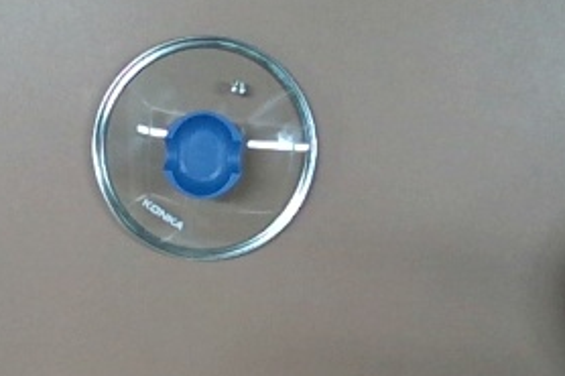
Input: Is the breadth of the lid at (206, 131) smaller than 9.3 centimetres?
Output: nope
Input: Estimate the distance from the camera to the lid at (206, 131). [cm] Digits only.
Output: 56.0
